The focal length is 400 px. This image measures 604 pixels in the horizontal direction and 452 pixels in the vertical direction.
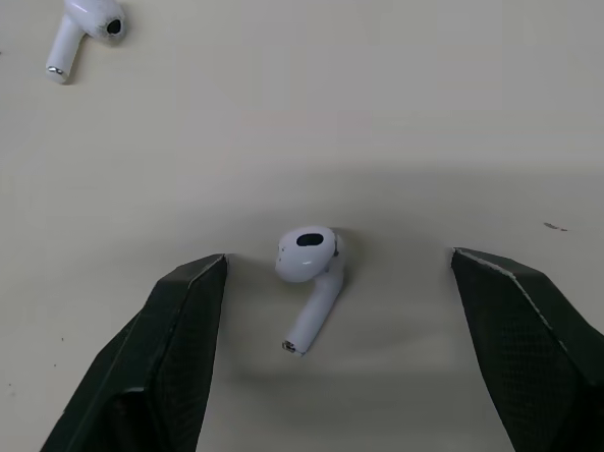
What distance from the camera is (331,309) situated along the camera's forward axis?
0.323ft

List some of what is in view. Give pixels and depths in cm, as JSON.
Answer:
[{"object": "earbud", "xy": [310, 275], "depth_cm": 9.4}]

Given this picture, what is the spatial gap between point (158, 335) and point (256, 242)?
4.1 centimetres

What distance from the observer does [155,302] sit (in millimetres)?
71

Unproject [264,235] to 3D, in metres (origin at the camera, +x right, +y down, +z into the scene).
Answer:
(-0.010, 0.002, 0.102)

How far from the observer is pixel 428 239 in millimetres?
102

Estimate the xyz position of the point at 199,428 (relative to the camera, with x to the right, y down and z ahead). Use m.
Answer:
(-0.019, 0.038, 0.075)

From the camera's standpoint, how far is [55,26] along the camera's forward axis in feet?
0.379

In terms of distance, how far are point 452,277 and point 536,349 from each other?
3.6 centimetres

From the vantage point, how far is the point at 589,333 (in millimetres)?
62

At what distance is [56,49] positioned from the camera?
0.108m

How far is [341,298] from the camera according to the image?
0.099 meters

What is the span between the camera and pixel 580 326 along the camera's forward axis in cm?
6.3

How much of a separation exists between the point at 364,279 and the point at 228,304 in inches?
1.35

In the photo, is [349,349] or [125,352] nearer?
[125,352]

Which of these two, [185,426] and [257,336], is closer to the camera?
[185,426]

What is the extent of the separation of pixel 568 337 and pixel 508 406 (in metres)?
0.021

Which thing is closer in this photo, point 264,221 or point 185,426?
point 185,426
